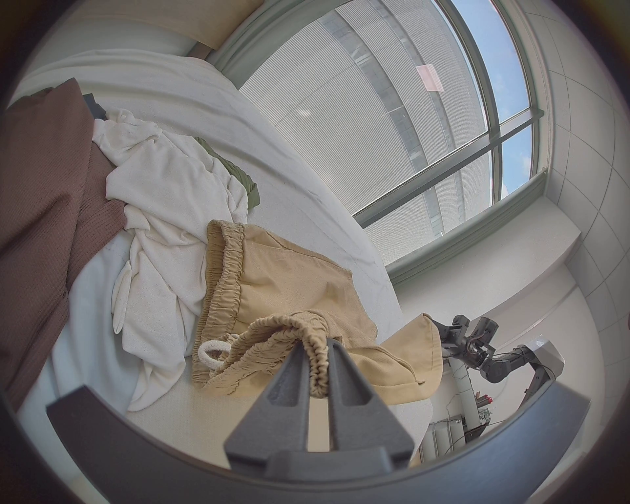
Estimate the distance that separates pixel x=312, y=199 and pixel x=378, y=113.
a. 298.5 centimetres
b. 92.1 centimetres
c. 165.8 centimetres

b

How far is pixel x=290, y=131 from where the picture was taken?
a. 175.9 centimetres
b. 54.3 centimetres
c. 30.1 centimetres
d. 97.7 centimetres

d

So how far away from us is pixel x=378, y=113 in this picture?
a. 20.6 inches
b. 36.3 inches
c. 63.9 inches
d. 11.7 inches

b

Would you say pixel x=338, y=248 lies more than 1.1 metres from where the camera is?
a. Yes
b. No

b

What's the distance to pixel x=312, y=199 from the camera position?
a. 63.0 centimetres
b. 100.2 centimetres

a

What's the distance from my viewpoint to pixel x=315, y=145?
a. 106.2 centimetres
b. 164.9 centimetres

a

